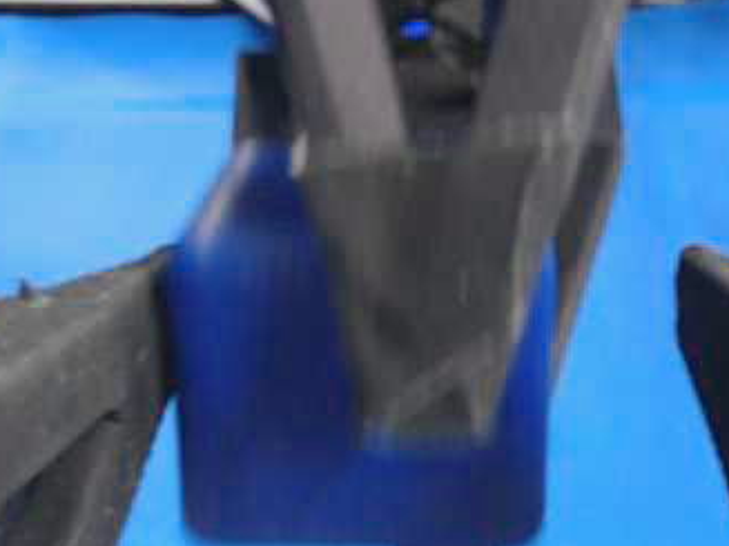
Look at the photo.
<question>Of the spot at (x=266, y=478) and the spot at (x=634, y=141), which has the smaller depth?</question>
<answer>spot at (x=266, y=478)</answer>
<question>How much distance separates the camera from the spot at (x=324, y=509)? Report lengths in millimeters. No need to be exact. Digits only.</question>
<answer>150</answer>
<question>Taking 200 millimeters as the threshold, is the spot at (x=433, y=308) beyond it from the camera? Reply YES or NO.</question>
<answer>NO</answer>
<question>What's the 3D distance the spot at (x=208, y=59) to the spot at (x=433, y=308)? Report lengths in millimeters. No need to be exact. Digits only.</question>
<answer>533</answer>
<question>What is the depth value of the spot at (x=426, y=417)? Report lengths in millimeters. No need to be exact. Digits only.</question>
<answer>127</answer>
